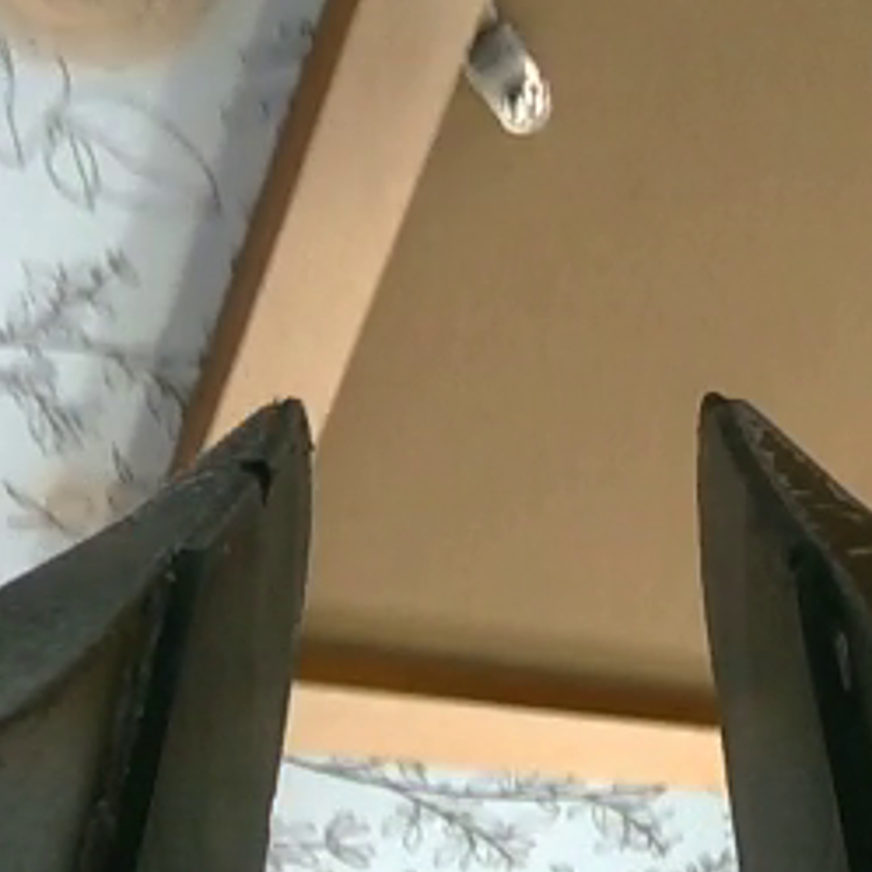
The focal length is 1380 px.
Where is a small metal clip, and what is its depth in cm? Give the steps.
Position in the image: (509, 82)
Opposite edges: (475, 35), (546, 122)
Apparent span = sqrt((546 - 475)^2 + (122 - 35)^2) = 112 px
True span: about 1.6 cm
Distance from the camera = focal length * true span / apparent span = 1380 * 1.6 / 112 = 19.7 cm
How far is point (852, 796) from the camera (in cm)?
8.2
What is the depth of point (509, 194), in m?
0.202
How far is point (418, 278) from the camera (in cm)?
20.4
